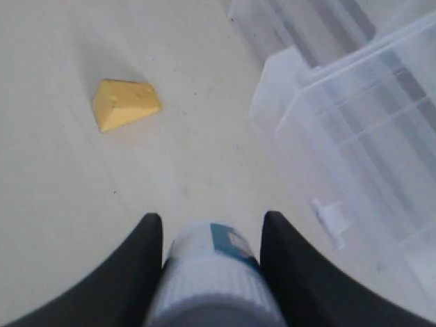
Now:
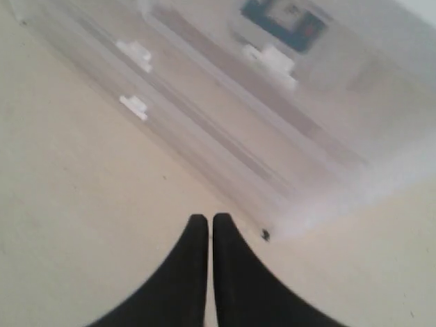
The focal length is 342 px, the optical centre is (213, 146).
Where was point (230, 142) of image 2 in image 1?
[384, 173]
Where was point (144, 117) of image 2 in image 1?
[305, 129]
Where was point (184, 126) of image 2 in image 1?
[343, 148]
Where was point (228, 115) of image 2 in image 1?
[396, 152]
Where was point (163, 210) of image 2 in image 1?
[300, 206]
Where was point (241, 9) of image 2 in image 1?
out of view
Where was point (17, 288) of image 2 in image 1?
[187, 219]
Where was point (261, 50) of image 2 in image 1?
out of view
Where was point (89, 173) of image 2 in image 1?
[253, 157]
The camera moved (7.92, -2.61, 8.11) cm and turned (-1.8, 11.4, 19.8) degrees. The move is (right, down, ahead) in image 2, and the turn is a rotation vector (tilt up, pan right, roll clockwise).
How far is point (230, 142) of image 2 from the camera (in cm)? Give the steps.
Match in image 1: (384, 173)
Lens distortion: small
Without the rotation = (384, 173) rotated by (1.8, -11.4, -19.8) degrees = (304, 117)
Parallax in x = 304 - 230 = 74 px
Pixels from centre = 304 - 213 = 91 px
Depth = (focal length · move right - pixels from centre · move ahead) / parallax = (342 · 7.92 - 91 · 8.11) / 74 = (2708.64 - 738.01) / 74 = 1970.63 / 74 = 26.6 cm
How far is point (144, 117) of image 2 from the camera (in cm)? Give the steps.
Match in image 1: (305, 129)
Lens distortion: small
Without the rotation = (305, 129) rotated by (1.8, -11.4, -19.8) degrees = (224, 101)
Parallax in x = 224 - 144 = 80 px
Pixels from centre = 224 - 213 = 11 px
Depth = (focal length · move right - pixels from centre · move ahead) / parallax = (342 · 7.92 - 11 · 8.11) / 80 = (2708.64 - 89.21) / 80 = 2619.43 / 80 = 32.7 cm
